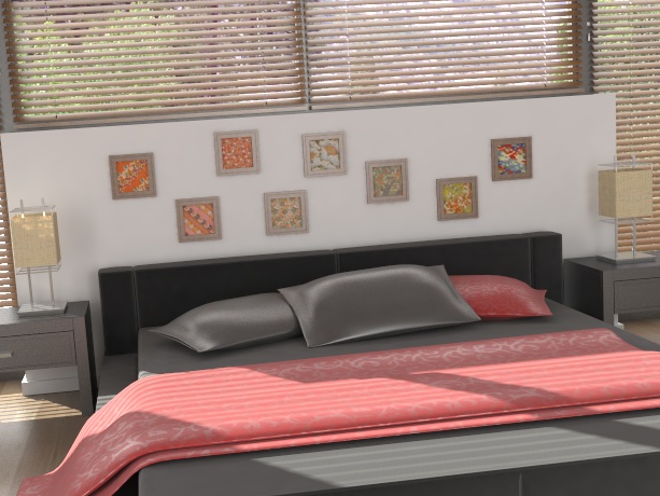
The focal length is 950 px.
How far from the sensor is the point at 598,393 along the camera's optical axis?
2.76 meters

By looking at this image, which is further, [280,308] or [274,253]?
[274,253]

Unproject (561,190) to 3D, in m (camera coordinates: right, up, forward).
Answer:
(1.12, 0.28, 4.72)

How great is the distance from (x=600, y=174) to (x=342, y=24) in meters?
1.42

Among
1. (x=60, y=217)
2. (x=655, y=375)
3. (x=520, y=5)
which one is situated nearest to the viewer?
(x=655, y=375)

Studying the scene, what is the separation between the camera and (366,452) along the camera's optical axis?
8.17 feet

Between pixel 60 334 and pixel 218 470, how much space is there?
1.72 metres

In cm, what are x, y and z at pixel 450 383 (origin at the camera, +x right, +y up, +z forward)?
(36, -41, 290)

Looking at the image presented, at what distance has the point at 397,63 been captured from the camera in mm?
4835

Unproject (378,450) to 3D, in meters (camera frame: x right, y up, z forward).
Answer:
(0.13, -0.53, 2.50)

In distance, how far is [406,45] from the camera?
476cm

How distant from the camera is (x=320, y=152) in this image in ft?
14.7

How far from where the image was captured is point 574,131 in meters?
4.70

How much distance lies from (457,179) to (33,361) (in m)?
2.12

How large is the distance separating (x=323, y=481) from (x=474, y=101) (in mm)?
3003

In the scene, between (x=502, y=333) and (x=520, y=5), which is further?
(x=520, y=5)

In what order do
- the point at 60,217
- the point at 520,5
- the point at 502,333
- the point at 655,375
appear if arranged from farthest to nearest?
the point at 520,5
the point at 60,217
the point at 502,333
the point at 655,375

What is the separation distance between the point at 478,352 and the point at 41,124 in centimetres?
238

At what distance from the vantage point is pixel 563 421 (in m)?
2.67

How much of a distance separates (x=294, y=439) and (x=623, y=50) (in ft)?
11.0

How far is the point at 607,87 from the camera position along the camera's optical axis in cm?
501

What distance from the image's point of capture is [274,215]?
4.46 meters

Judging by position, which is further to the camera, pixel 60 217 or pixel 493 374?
pixel 60 217
